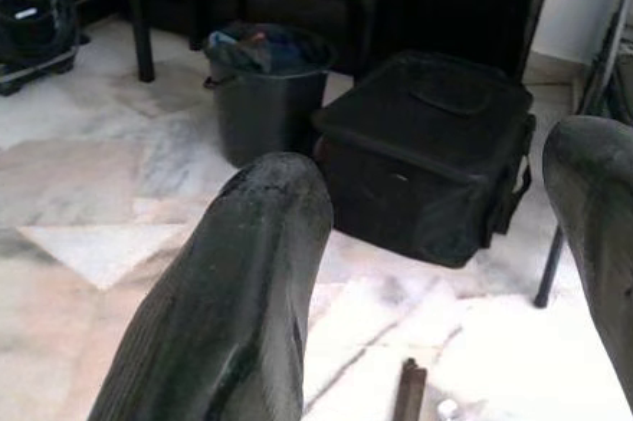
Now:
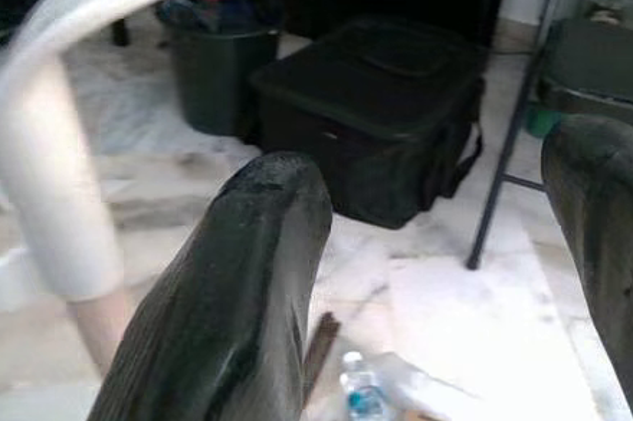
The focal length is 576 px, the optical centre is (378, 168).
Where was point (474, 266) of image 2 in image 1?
[542, 304]
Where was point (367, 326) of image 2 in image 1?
[450, 371]
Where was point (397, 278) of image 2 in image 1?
[469, 319]
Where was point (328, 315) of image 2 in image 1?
[411, 361]
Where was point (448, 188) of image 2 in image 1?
[504, 225]
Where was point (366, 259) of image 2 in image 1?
[436, 300]
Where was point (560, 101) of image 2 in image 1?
out of view
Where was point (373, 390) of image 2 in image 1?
out of view
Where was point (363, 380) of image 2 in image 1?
out of view
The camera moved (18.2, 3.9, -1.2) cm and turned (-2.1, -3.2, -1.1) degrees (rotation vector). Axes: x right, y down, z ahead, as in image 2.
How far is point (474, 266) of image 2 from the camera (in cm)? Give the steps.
In image 1: (542, 304)
Lens distortion: small
Corrected for the turn = (542, 304) rotated by (2.1, 3.2, 1.1) degrees = (573, 288)
Disparity in x = 573 − 474 = 99 px
Pixels from centre = 573 − 378 = 195 px
Depth = (focal length × move right − pixels from centre × move ahead) ÷ disparity = (576 × 18.2 − 195 × (-1.2)) ÷ 99 = (10483.2 − (-234)) ÷ 99 = 10717.2 ÷ 99 = 108.3 cm
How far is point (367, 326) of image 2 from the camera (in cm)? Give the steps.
In image 1: (450, 371)
Lens distortion: small
Corrected for the turn = (450, 371) rotated by (2.1, 3.2, 1.1) degrees = (478, 351)
Disparity in x = 478 − 367 = 111 px
Pixels from centre = 478 − 378 = 100 px
Depth = (focal length × move right − pixels from centre × move ahead) ÷ disparity = (576 × 18.2 − 100 × (-1.2)) ÷ 111 = (10483.2 − (-120)) ÷ 111 = 10603.2 ÷ 111 = 95.5 cm
